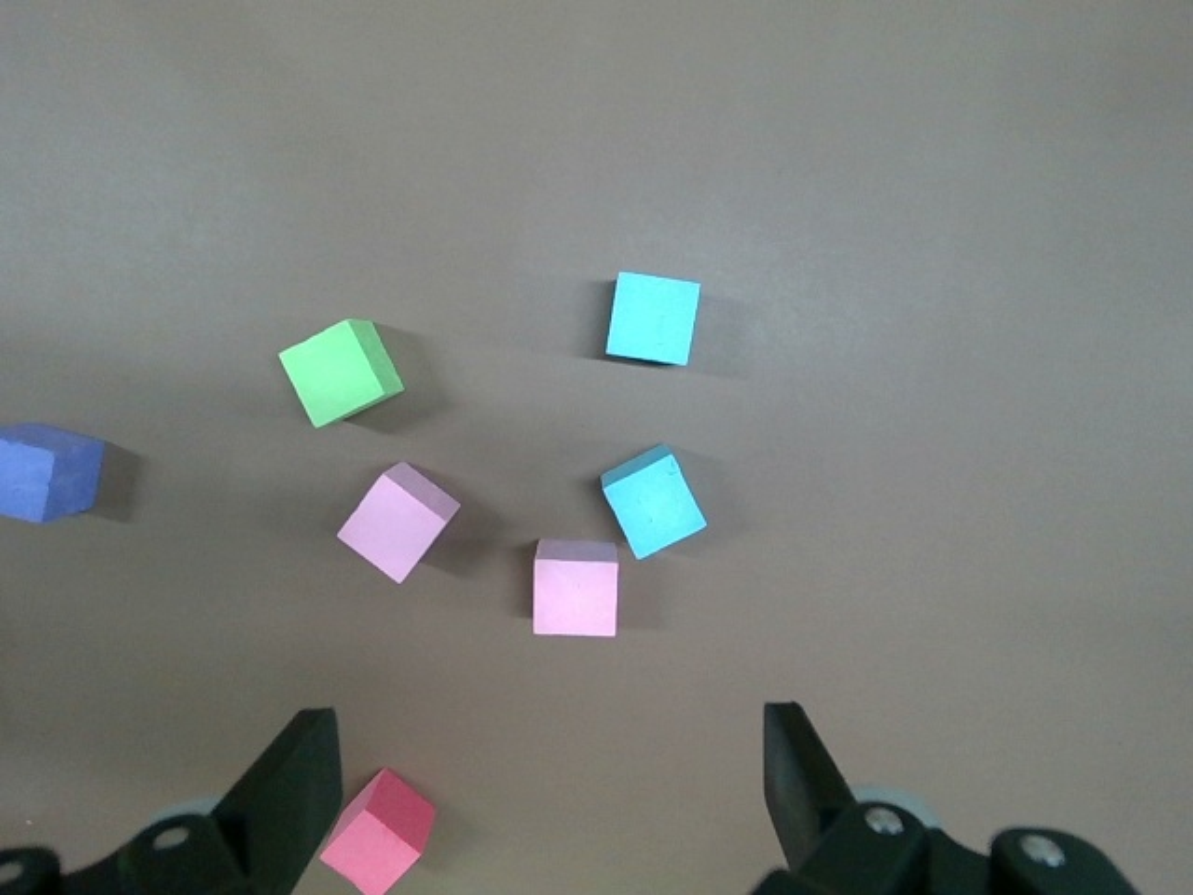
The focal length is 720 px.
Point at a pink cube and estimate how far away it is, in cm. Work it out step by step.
Location: (403, 511)
Opposite edges: (367, 560), (428, 480)
Apparent size = √((428 - 367)² + (560 - 480)²) = 101 px
Real size ≈ 7.6 cm
Distance = focal length × real size / apparent size = 720 × 7.6 / 101 = 54.2 cm
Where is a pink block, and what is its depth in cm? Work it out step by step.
Location: (573, 569)
Opposite edges: (533, 586), (615, 589)
Apparent size = √((615 - 533)² + (589 - 586)²) = 82 px
Real size ≈ 6.2 cm
Distance = focal length × real size / apparent size = 720 × 6.2 / 82 = 54.4 cm
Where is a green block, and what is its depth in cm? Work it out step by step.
Location: (342, 371)
Opposite edges: (298, 393), (385, 349)
Apparent size = √((385 - 298)² + (393 - 349)²) = 97 px
Real size ≈ 7.2 cm
Distance = focal length × real size / apparent size = 720 × 7.2 / 97 = 53.4 cm
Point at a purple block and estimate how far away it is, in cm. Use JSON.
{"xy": [51, 465], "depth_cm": 53.2}
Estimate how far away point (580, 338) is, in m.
0.577
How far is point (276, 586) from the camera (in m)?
0.605
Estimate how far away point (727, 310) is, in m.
0.573
